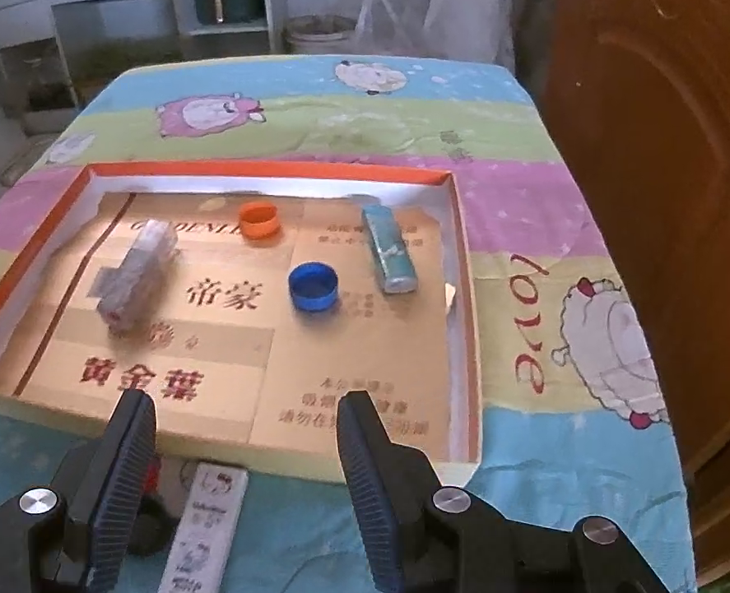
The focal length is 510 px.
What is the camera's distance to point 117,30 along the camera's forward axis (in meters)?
1.689

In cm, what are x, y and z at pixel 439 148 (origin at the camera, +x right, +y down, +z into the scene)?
(7.3, -13.4, 45.4)

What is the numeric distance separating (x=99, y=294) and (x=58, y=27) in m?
1.768

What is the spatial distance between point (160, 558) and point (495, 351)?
214 mm

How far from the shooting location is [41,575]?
5.6 cm

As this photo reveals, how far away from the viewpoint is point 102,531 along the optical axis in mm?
69

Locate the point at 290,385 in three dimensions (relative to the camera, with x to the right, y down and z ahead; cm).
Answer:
(-3.9, 4.8, 27.2)

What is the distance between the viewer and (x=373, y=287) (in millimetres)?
320

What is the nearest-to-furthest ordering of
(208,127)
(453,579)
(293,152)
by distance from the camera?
(453,579) → (293,152) → (208,127)

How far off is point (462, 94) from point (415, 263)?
306 mm

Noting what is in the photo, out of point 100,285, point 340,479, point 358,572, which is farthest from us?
point 100,285

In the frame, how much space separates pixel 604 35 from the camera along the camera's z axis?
0.734 metres

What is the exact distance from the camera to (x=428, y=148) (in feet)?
1.488

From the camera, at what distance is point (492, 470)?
0.243 m

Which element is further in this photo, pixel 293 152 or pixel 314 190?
pixel 293 152

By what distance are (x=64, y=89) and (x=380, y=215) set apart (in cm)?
196.7

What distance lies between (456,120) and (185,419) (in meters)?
0.395

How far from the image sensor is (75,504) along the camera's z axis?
0.228 feet

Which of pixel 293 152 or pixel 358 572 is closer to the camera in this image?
pixel 358 572

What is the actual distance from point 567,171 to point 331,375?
12.25 inches

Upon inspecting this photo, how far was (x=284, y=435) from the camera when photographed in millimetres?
252

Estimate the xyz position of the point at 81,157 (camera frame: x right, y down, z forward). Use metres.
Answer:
(-0.279, -0.140, 0.437)

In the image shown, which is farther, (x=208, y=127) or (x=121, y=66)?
(x=121, y=66)
